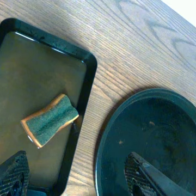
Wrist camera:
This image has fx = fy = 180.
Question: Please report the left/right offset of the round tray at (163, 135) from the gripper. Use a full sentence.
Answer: With respect to the gripper tips, the lateral displacement of the round tray at (163, 135) is 20.9 centimeters to the right.

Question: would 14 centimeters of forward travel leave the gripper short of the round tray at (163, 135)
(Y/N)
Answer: Y

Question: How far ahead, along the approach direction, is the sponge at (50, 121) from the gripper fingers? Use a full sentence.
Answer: Projected onto the approach axis, the distance from the fingertips to the sponge at (50, 121) comes to 19.2 centimeters.

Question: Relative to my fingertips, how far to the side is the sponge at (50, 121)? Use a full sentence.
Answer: The lateral shift required before the jaws line up with the sponge at (50, 121) is 4.6 centimeters to the left.

